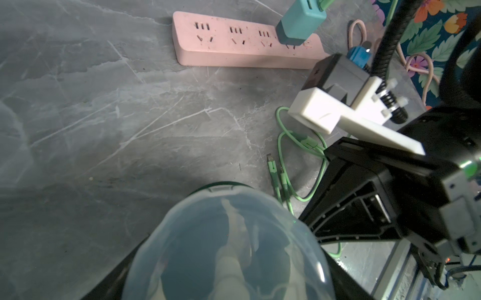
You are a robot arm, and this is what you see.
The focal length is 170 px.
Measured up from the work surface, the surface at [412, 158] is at 125 millimetres.
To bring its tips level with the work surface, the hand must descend 84 millimetres.
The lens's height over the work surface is 180 millimetres.
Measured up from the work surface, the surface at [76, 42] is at 0 millimetres.
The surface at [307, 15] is 71 millimetres above the work surface.
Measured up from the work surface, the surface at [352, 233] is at 78 millimetres.
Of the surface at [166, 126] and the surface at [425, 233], the surface at [425, 233] is higher.
